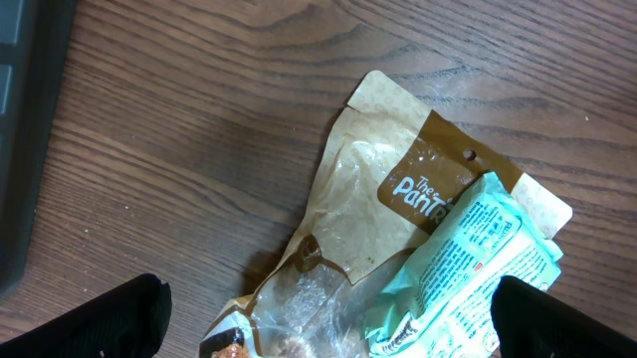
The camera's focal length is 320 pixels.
**Within 50 mm, is the end effector aimed at the teal packet @ <428, 318>? True or false?**
False.

**How far past the fingertips, in the pointing direction, is the teal packet @ <428, 318> (mm)?**
51 mm.

